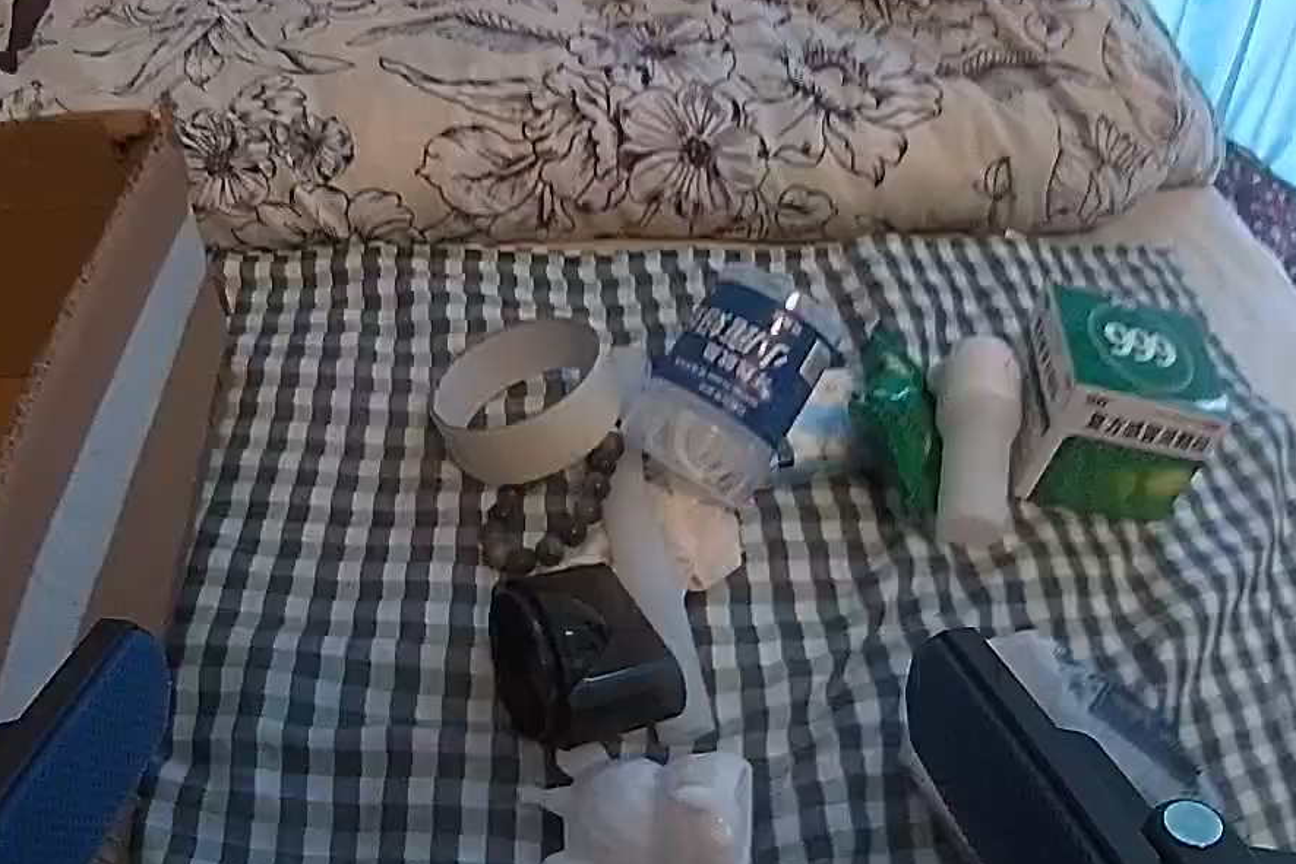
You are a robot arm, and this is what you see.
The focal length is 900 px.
Q1. Which side of the cardboard box at (1127, 398) is the green snack packet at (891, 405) on in the image, left or right?
1) right
2) left
A1. 2)

Q2. Considering only width, is the bottle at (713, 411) too wide to pass between fingers opened to 6 in?
1) No
2) Yes
A2. 1)

Q3. left or right: which way does the bottle go to reach the cardboard box at (1127, 398)?
1) left
2) right
A3. 2)

